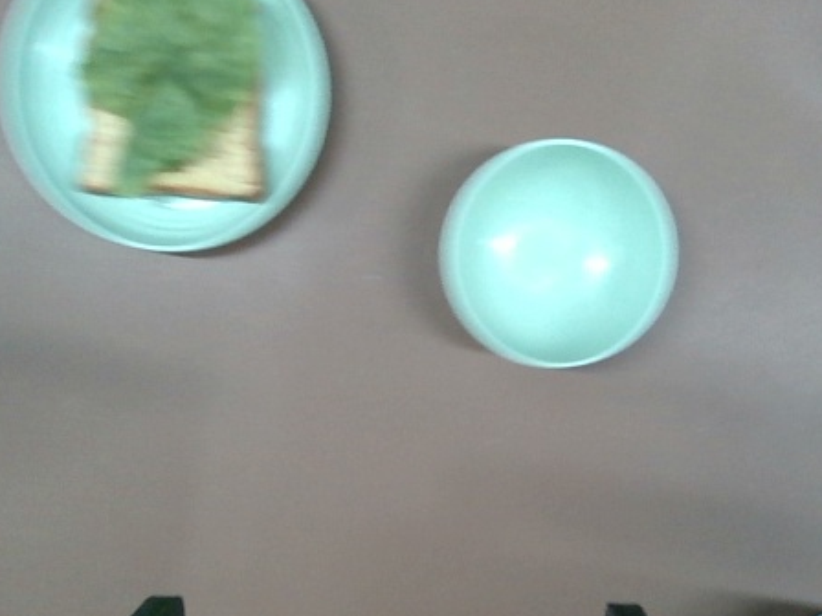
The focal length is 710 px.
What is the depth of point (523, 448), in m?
0.494
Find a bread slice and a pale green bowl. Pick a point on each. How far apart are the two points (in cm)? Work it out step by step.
Bread slice: pixel (228, 171), depth ≈ 44.7 cm
Pale green bowl: pixel (558, 246), depth ≈ 46.2 cm
Gap across the image ≈ 21.5 cm
Depth gap = 46.2 - 44.7 = 1.5 cm
Distance = sqrt(gap across the image^2 + depth gap^2) = sqrt(21.5^2 + 1.5^2) = 21.6 cm
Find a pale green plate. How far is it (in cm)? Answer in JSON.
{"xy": [44, 30], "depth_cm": 44.4}
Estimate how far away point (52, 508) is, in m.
0.498
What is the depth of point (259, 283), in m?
0.479
